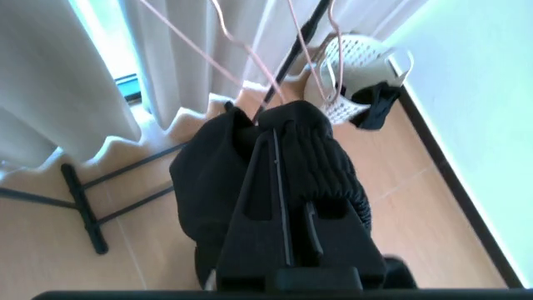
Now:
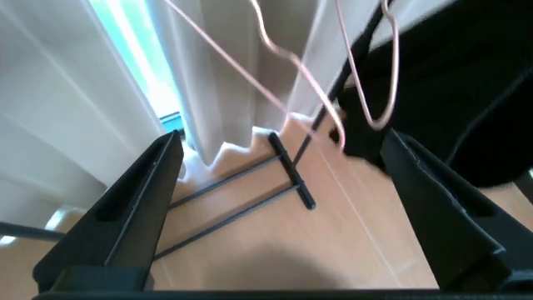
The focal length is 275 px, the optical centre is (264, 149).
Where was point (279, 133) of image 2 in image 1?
[235, 101]
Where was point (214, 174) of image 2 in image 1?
[170, 138]
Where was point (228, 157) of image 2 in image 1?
[185, 122]
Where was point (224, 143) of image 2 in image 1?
[181, 108]
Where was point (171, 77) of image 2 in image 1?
[128, 41]
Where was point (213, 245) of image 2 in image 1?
[169, 205]
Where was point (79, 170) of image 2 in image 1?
[26, 129]
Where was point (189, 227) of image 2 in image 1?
[145, 189]
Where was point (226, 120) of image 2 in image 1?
[184, 86]
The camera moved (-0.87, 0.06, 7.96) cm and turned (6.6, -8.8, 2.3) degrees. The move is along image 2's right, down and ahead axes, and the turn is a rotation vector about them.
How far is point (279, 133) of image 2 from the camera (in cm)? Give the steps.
Same point in image 1: (235, 101)
Lens distortion: small
Without the rotation = (235, 101) rotated by (-6.6, 8.8, -2.3) degrees = (276, 134)
Parallax in x = 276 − 279 = -3 px, too small to triangulate
Estimated depth ≈ 134.8 cm
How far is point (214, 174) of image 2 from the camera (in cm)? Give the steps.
Same point in image 1: (170, 138)
Lens distortion: small
Without the rotation = (170, 138) rotated by (-6.6, 8.8, -2.3) degrees = (215, 172)
Parallax in y = 172 − 174 = -2 px, too small to triangulate
Estimated depth ≈ 124.6 cm
